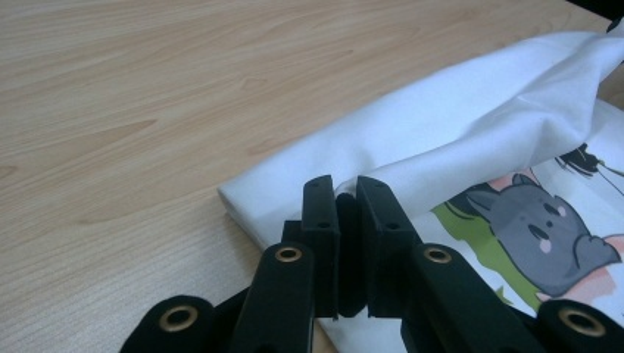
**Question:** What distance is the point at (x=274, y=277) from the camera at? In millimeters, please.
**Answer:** The range from the camera to the point at (x=274, y=277) is 63 millimeters.

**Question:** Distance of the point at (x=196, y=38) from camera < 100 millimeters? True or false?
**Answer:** False.

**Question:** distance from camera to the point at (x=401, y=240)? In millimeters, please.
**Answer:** The camera sees the point at (x=401, y=240) at a depth of 73 millimeters.

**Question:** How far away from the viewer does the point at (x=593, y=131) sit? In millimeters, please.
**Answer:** Seen from the camera, the point at (x=593, y=131) lies at a depth of 250 millimeters.

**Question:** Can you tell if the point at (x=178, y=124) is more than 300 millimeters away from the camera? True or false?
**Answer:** False.

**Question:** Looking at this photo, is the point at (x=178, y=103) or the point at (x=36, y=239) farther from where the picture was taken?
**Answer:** Comparing how far the point at (x=178, y=103) and the point at (x=36, y=239) are from the camera, the farther is the point at (x=178, y=103).

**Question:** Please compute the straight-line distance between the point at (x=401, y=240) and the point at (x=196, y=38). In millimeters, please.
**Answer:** A straight line from the point at (x=401, y=240) to the point at (x=196, y=38) would be 256 millimeters long.

